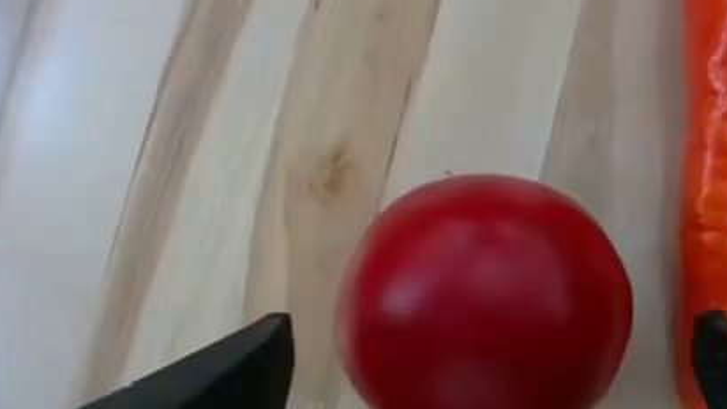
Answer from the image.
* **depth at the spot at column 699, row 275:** 13 centimetres.
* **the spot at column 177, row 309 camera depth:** 19 centimetres.
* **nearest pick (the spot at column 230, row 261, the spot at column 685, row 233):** The spot at column 685, row 233.
